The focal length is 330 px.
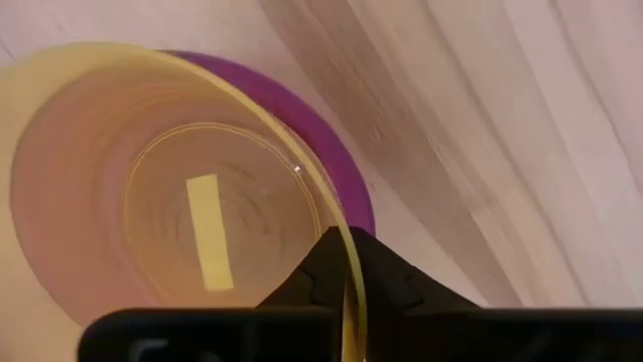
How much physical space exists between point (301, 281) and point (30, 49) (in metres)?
0.148

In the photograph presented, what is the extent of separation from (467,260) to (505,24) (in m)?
0.102

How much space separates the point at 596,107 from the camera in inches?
5.07

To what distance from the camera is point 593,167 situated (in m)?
0.137

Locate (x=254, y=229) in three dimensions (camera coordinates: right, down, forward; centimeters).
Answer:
(-2.9, 2.0, 14.4)

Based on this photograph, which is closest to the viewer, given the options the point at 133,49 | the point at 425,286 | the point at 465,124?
the point at 425,286

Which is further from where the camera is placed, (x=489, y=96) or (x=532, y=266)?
(x=532, y=266)

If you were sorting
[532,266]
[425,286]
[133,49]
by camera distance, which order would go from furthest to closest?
1. [532,266]
2. [133,49]
3. [425,286]

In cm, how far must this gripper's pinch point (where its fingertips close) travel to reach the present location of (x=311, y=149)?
4.6

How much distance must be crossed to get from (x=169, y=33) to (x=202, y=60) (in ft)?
0.052

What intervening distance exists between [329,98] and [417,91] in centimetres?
3.5

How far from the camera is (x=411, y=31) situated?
12.2 cm

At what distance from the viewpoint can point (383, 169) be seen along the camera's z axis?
141 mm

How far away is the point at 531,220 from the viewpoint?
146mm

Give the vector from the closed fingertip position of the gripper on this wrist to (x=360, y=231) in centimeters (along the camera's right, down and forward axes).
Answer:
(0.2, -0.4, -0.9)

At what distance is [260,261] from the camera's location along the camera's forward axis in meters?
0.148

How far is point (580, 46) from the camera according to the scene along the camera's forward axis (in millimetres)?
121

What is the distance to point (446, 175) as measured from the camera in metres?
0.141

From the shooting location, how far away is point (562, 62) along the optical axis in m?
0.123

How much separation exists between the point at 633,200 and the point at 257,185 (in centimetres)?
16.4

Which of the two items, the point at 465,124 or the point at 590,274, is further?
the point at 590,274

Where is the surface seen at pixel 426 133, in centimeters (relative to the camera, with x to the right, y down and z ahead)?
(4.4, -2.1, 13.5)

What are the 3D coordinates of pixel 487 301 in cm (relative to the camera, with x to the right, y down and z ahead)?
(8.4, 5.9, 16.3)

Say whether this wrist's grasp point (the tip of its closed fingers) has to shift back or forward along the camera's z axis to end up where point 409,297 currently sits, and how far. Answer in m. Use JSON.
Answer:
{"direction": "back", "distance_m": 0.047}

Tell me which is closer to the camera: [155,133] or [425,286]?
[425,286]

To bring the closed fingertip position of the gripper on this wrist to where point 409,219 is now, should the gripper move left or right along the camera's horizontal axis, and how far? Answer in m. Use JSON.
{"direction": "right", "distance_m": 0.030}

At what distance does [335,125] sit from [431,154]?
0.043 meters
